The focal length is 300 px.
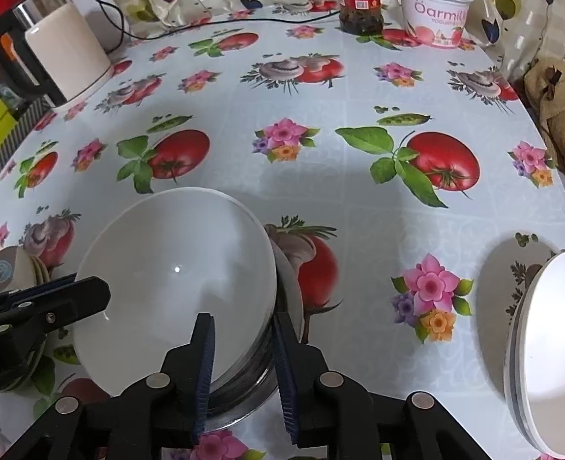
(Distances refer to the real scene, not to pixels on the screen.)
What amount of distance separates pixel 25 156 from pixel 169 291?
0.445 meters

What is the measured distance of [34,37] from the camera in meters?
0.277

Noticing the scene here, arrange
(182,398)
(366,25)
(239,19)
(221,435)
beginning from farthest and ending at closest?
(239,19), (366,25), (221,435), (182,398)

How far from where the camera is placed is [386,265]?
0.188 metres

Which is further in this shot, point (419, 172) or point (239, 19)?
point (239, 19)

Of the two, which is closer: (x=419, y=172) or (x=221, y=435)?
(x=221, y=435)

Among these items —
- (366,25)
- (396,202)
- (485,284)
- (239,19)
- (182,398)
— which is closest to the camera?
(182,398)

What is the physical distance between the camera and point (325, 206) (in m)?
0.217

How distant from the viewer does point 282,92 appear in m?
0.298

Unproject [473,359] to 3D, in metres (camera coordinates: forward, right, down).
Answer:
(0.147, 0.121, 0.075)

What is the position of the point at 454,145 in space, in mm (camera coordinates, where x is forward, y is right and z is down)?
(230, 155, -75)

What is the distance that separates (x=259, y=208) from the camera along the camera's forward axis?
0.225 metres

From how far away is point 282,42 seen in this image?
0.369m

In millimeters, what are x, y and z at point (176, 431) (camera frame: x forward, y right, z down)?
(58, -24, 49)

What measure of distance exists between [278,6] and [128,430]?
61.0 centimetres

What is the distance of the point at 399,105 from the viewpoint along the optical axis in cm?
26.4

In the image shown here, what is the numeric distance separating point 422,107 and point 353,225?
15.7cm

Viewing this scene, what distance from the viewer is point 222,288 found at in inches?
6.13

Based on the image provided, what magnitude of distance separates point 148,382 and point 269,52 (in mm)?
402

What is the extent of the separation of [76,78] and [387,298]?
54.0 centimetres

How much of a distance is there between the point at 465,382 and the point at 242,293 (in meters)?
0.145

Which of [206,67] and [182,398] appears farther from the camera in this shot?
[206,67]

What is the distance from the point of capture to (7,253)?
0.210 metres
